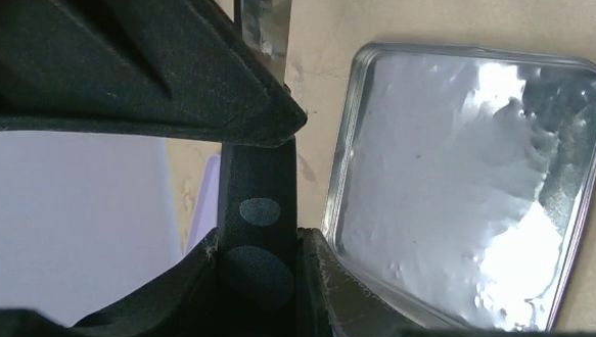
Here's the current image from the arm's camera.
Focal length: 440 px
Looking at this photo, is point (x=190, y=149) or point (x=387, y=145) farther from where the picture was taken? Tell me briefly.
point (x=190, y=149)
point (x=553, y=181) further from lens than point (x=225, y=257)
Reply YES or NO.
YES
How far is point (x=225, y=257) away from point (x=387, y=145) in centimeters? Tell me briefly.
It comes to 24.0 cm.
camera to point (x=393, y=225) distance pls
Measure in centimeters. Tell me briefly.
Its depth is about 33.5 cm.
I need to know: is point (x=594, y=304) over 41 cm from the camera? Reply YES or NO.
NO
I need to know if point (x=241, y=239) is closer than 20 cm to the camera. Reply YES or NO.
YES
